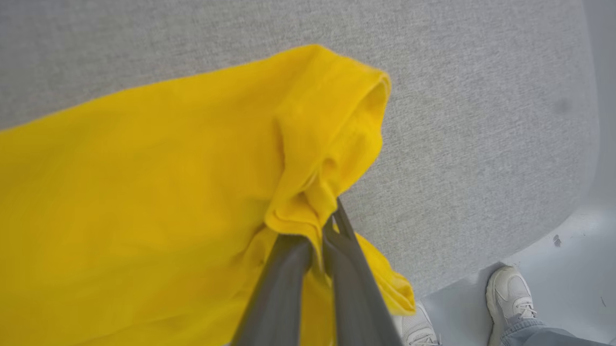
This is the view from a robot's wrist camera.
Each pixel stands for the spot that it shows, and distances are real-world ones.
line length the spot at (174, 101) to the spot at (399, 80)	11 centimetres.
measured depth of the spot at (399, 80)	14 centimetres.
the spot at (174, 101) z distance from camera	11 centimetres.
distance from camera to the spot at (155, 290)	12 centimetres.
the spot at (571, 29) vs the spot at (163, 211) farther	The spot at (571, 29).
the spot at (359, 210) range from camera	15 centimetres.
